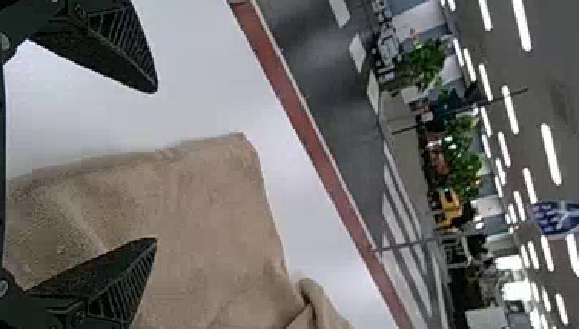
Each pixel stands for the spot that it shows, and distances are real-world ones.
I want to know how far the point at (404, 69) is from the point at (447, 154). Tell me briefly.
~9 ft

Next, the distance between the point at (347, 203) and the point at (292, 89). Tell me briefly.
Close to 4 ft.

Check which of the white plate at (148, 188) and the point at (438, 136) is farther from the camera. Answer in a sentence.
This image doesn't seem to have a white plate in it.

